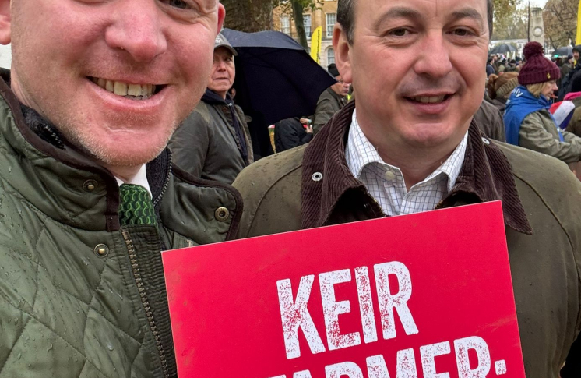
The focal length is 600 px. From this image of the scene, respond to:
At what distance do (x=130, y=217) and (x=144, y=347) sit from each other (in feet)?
1.12

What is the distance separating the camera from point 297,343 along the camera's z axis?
142cm

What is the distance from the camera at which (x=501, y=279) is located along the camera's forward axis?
1.54 metres

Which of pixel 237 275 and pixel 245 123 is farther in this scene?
pixel 245 123

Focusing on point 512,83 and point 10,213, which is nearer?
point 10,213

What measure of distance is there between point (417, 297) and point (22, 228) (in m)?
0.94

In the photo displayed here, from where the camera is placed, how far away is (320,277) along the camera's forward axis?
57.0 inches

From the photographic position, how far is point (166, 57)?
151 centimetres

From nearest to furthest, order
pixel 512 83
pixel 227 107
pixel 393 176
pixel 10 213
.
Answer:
pixel 10 213 < pixel 393 176 < pixel 227 107 < pixel 512 83

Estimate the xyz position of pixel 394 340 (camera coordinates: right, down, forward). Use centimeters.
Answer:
(26, 37, 147)

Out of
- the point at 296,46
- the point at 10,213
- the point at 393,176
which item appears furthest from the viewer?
the point at 296,46

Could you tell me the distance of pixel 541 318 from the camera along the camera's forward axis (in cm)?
177

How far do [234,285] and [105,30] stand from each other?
0.67 meters

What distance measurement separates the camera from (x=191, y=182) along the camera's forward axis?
190cm

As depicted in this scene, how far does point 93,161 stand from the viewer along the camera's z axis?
1.45 metres

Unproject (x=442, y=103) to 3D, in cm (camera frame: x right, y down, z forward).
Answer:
(48, -27, 187)

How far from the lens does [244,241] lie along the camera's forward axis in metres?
1.41

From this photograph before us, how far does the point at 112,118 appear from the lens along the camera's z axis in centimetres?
144

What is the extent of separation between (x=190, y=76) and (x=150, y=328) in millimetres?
653

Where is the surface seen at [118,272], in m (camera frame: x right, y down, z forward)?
(-0.41, 0.20, 1.45)

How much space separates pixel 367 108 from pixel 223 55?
307cm

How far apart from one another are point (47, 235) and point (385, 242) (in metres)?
0.79

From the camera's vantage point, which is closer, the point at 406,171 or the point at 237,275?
the point at 237,275
